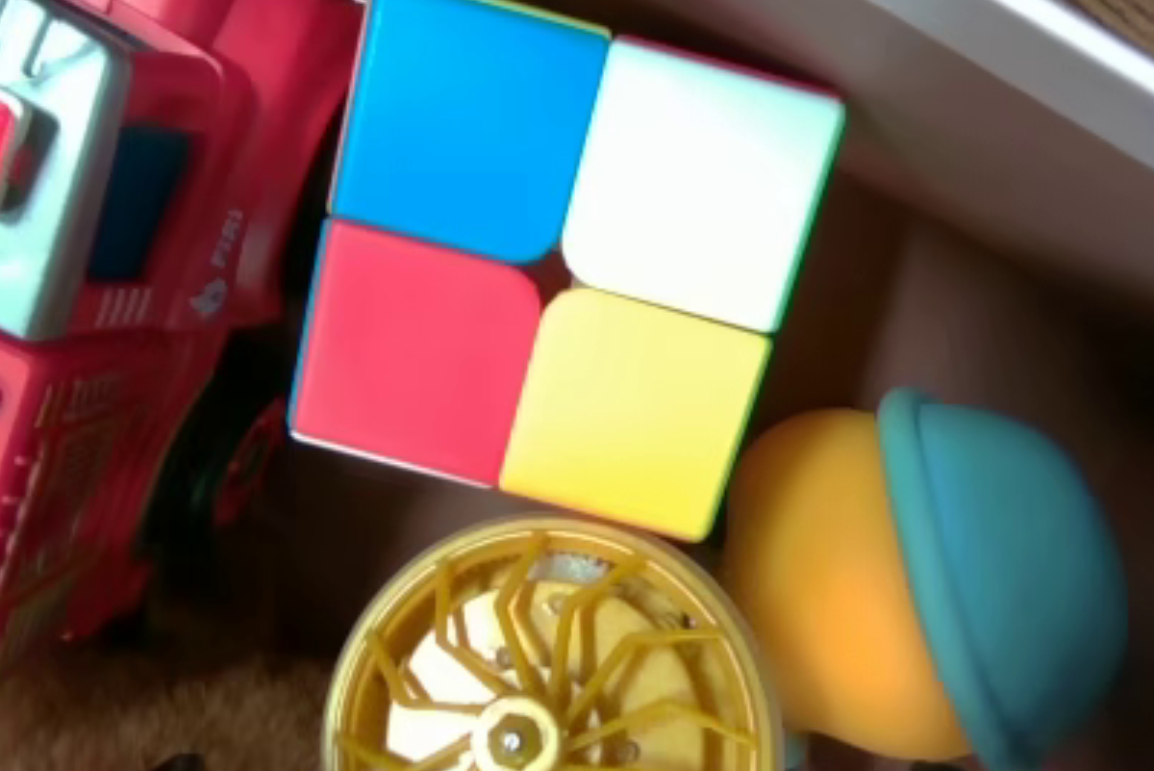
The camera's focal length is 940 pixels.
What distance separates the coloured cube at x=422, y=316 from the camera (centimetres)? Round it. 10 centimeters
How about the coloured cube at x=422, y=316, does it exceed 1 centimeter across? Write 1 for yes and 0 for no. 1
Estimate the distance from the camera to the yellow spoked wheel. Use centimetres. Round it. 10 centimeters
